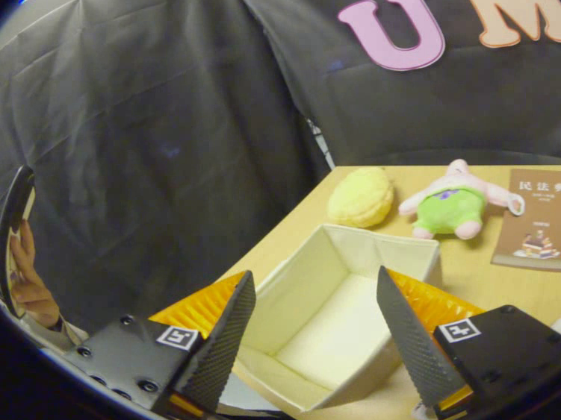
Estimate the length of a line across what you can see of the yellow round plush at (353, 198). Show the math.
True size ≈ 15.5 cm
Endpoints: (329, 198), (395, 198)
Apparent size = 395 - 329 = 66 px
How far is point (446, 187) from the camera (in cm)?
40.3
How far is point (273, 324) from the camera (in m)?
0.313
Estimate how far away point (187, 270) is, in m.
0.667
